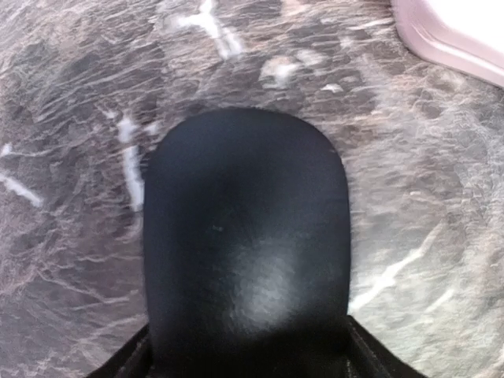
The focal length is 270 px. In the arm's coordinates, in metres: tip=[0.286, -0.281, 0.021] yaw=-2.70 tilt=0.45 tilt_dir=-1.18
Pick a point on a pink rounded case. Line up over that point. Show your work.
Pink rounded case: at (457, 35)
Where the gripper would land: (251, 333)
Offset right in the image ≈ 0.088 m
Offset up in the image ≈ 0.116 m
Image right, in the arm's axes = (cos(yaw), sin(yaw)) = (cos(-2.70), sin(-2.70)) = (-0.904, -0.427)
Image up, in the arm's axes = (-sin(yaw), cos(yaw)) = (0.427, -0.904)
Move = offset right * image right + offset up * image up = 0.088 * (-0.904, -0.427) + 0.116 * (0.427, -0.904) = (-0.030, -0.142) m
New position = tip + move = (0.286, -0.281) + (-0.030, -0.142) = (0.256, -0.423) m
Length of the move = sqrt((-0.030)^2 + (-0.142)^2) = 0.145 m
Lined up before the move (within 0.02 m)? 0.145 >= 0.02, so no
